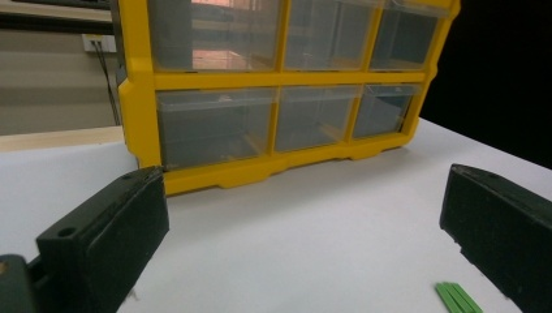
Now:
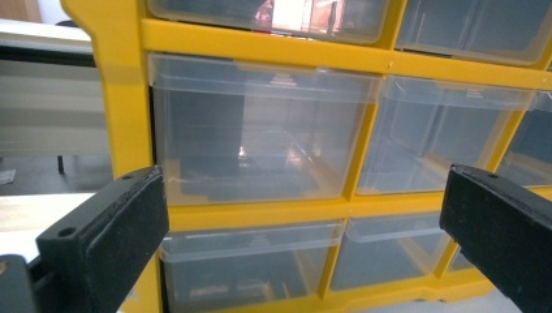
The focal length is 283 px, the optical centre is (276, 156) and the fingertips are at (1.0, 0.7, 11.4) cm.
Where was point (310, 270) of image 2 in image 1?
[257, 140]
